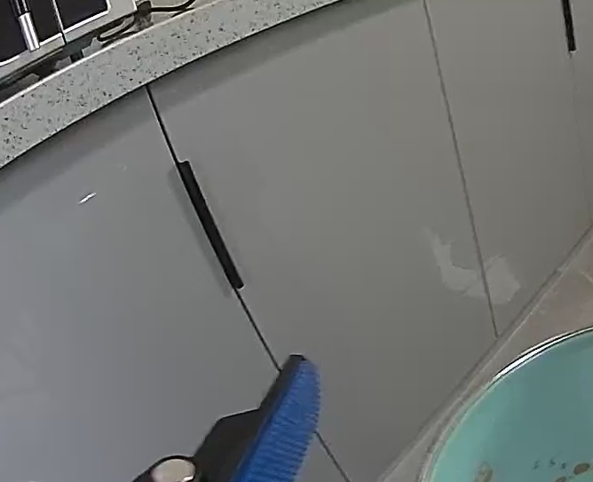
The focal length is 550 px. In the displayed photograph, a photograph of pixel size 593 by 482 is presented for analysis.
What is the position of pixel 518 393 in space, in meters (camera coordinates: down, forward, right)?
(0.080, 0.256, 0.110)

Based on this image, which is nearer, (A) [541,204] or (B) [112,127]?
(B) [112,127]

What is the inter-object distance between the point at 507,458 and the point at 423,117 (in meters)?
0.52

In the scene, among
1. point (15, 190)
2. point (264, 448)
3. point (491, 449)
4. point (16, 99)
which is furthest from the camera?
point (15, 190)

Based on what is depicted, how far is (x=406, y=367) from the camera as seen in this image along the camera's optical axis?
78.8 cm

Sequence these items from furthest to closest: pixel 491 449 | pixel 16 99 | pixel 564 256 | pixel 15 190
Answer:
pixel 564 256 > pixel 15 190 > pixel 16 99 > pixel 491 449

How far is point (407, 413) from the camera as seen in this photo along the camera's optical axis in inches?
32.09

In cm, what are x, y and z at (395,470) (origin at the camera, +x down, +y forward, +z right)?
(37.7, 83.7, 14.5)

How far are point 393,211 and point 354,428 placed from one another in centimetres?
30.8

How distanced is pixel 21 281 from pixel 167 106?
0.20 meters

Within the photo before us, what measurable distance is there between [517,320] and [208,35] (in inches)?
31.84

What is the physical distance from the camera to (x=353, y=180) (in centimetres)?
64.4

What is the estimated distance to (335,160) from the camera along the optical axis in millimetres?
621

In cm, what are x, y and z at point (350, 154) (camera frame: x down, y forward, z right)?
(-10.0, 63.1, 6.1)

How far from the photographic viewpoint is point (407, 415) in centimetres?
81.6

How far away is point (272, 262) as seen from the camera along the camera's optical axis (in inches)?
23.47

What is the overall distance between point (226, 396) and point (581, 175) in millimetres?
865

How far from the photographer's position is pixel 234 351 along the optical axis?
589mm

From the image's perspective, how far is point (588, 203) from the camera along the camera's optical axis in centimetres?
108.7

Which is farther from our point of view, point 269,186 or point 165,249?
point 269,186

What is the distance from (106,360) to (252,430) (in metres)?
0.45

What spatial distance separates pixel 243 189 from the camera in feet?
1.82
